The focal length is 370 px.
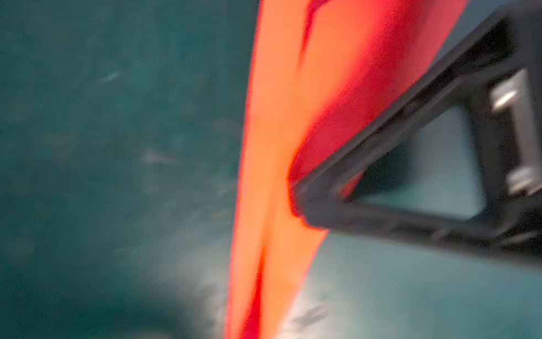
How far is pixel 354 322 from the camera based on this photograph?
0.477 feet

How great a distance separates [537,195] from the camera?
0.285 feet

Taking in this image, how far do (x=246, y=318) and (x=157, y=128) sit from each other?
6.4cm

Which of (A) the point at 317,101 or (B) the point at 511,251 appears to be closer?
(B) the point at 511,251

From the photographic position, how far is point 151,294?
0.12 meters

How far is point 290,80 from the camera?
134 mm

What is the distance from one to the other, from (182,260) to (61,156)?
42 millimetres

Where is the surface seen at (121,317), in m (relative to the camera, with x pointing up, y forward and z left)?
(-0.041, 0.112, 0.043)

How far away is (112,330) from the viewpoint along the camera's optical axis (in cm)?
11.1

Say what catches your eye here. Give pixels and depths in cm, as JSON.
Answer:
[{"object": "paper", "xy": [281, 86], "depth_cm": 13.3}]

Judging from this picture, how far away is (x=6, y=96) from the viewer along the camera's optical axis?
0.339 ft

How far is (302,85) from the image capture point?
0.14 m

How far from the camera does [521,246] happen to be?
0.09 metres

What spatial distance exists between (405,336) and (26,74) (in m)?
0.16

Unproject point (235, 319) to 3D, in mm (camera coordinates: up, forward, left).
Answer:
(-47, 124, 11)

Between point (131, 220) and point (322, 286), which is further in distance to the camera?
point (322, 286)

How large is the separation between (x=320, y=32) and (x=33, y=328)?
0.402 ft
